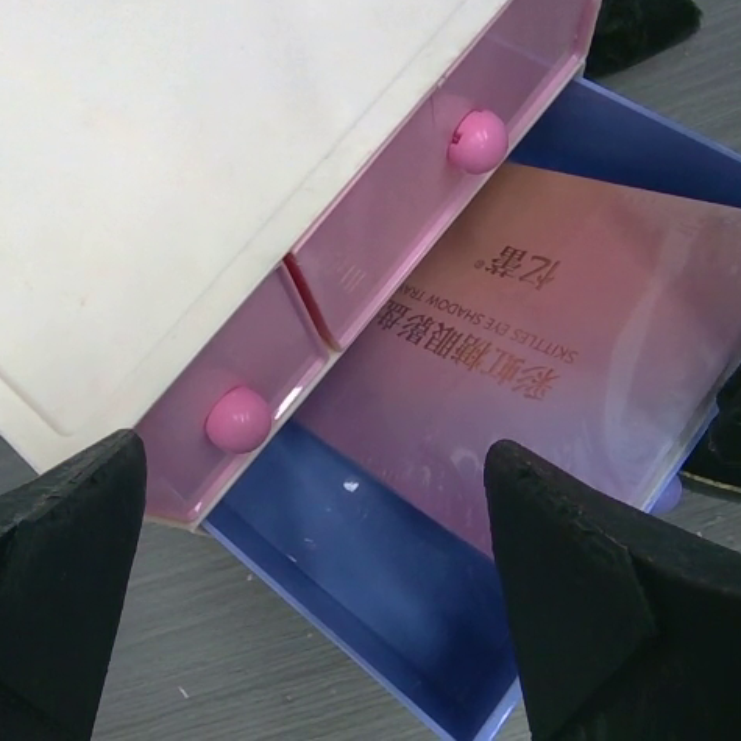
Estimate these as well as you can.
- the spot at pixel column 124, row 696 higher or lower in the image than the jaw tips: Lower.
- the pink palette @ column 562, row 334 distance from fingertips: 5 in.
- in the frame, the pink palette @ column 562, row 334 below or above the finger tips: Above.
